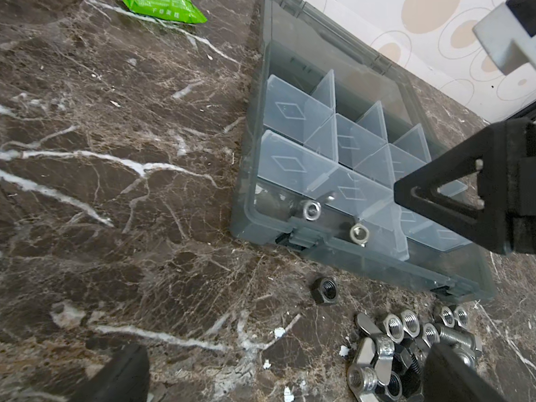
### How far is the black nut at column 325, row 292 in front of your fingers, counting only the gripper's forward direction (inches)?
The black nut at column 325, row 292: 5.6 in.

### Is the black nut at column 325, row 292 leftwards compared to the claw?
no

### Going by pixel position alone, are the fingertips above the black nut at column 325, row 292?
No.

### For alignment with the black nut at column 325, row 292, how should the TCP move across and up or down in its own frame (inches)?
It's 1.5 in to the right and 4.4 in down.

